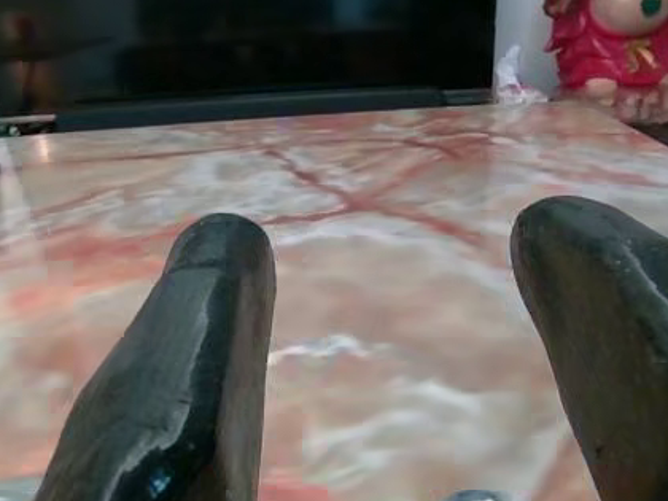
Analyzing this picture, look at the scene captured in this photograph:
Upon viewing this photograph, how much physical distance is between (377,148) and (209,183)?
17.7 centimetres

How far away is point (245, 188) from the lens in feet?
1.817

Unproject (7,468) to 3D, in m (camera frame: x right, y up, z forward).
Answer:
(-0.131, -0.087, 0.252)

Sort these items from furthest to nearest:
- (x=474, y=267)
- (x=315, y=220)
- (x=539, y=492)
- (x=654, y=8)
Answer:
(x=654, y=8) → (x=315, y=220) → (x=474, y=267) → (x=539, y=492)

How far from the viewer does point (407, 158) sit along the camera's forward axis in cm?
61.0

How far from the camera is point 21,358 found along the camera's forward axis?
0.326 metres

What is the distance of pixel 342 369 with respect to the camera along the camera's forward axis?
0.301 metres

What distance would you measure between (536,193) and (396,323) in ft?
0.743

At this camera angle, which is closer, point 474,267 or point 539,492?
point 539,492

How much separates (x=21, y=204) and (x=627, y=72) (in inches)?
45.66

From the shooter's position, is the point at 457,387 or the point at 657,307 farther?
the point at 457,387

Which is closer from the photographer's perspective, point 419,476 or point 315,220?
point 419,476

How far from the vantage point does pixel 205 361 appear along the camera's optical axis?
64 mm

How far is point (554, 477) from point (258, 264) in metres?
0.188

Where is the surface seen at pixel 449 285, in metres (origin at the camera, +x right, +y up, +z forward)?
(0.067, -0.020, 0.372)

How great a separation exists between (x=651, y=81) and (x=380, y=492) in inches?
50.53

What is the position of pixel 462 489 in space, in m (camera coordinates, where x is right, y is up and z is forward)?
(0.046, -0.086, 0.230)

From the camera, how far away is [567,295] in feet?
0.281

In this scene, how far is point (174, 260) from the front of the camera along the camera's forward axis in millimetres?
86

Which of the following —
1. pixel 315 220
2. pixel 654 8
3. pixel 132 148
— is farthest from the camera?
pixel 654 8

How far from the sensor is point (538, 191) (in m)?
0.508

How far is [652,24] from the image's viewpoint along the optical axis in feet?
4.082

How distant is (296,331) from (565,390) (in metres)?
0.251
